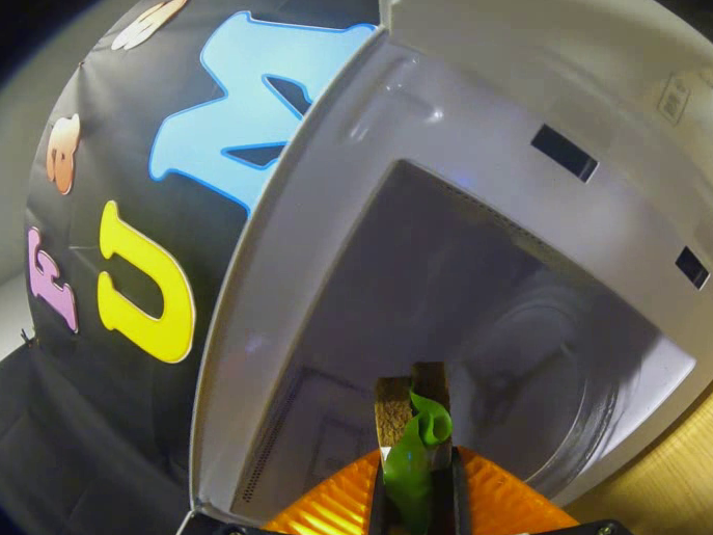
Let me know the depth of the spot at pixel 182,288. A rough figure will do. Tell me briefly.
That's 54cm.
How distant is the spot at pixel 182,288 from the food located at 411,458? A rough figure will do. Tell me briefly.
Around 55cm, point to point.
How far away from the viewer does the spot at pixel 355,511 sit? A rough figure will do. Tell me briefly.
Depth: 8cm.
